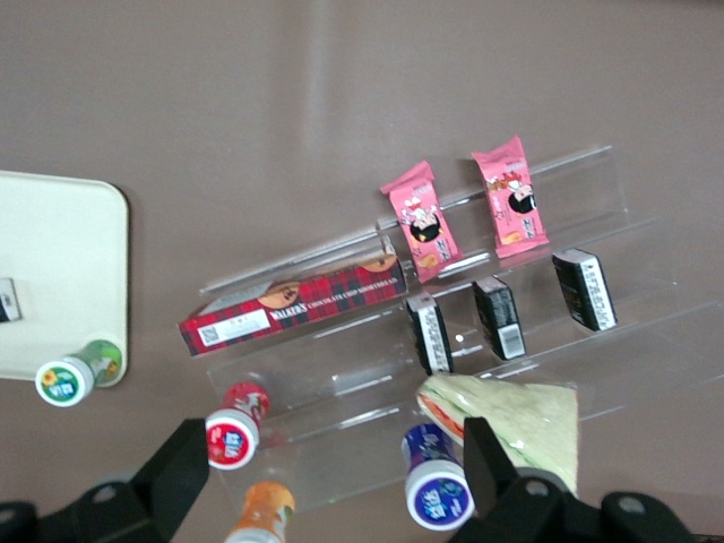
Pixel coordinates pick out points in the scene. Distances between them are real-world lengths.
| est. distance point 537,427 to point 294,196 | 36.8 cm |
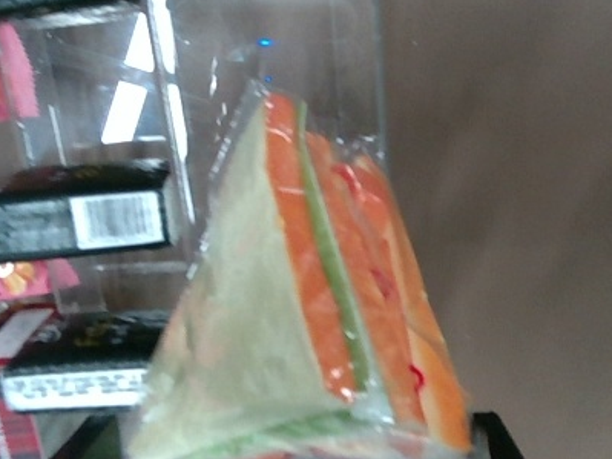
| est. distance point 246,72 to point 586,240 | 24.8 cm |
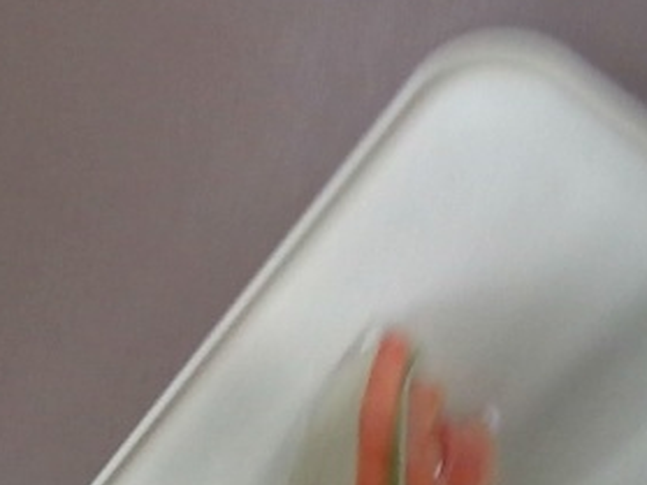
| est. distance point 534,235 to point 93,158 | 15.2 cm |
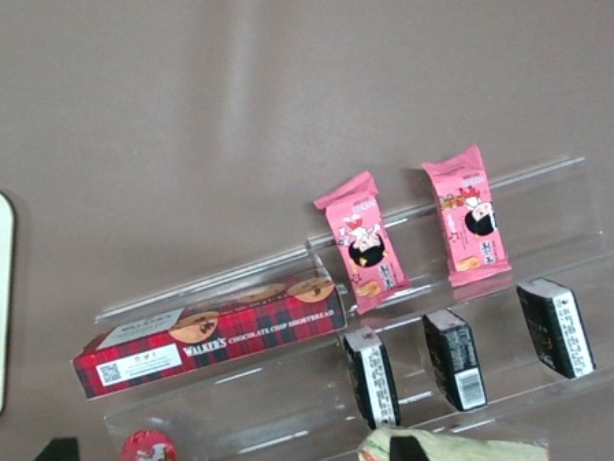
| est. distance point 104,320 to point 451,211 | 37.3 cm |
